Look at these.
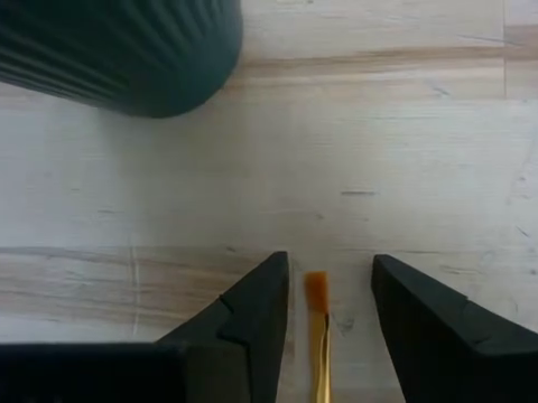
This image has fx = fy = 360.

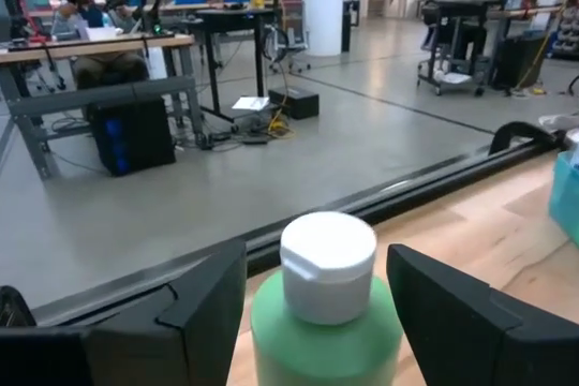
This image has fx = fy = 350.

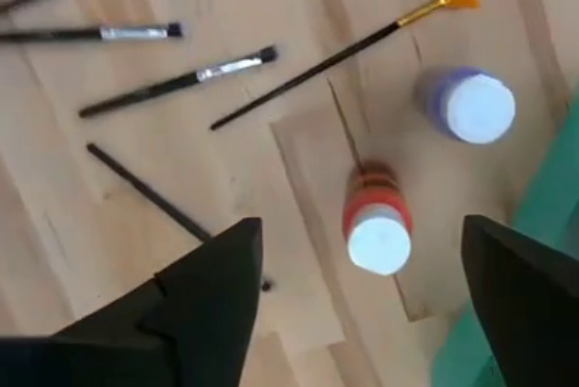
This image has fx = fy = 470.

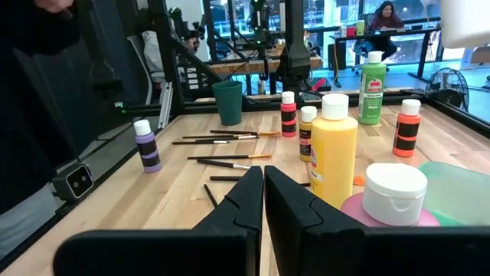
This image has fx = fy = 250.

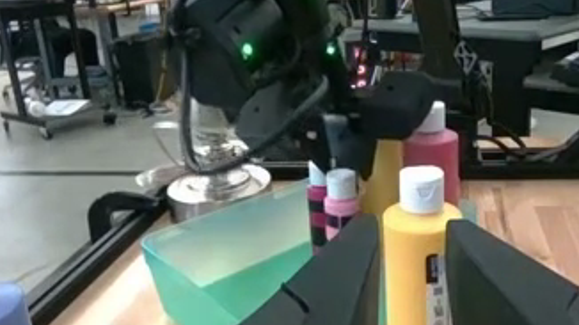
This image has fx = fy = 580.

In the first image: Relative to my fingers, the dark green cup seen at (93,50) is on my left.
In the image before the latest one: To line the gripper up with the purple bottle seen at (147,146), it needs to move nineteen centimetres to the left.
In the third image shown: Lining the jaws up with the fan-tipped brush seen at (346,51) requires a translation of zero centimetres to the left and two centimetres up.
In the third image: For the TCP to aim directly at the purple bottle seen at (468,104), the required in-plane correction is four centimetres to the right and one centimetre up.
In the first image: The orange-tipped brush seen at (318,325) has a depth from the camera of eleven centimetres.
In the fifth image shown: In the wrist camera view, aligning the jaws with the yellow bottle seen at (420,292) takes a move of three centimetres to the right and fifteen centimetres down.
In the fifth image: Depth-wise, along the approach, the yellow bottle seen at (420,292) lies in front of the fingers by twenty centimetres.
